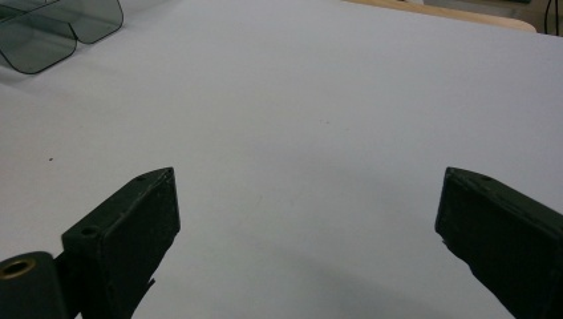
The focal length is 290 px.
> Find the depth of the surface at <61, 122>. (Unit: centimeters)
20.7
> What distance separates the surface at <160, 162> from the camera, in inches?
7.2
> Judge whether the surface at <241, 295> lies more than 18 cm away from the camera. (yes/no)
No.
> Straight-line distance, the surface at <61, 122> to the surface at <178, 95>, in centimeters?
8.4
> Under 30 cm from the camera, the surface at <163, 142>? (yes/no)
Yes.
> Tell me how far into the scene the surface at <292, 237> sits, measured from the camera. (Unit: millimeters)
149
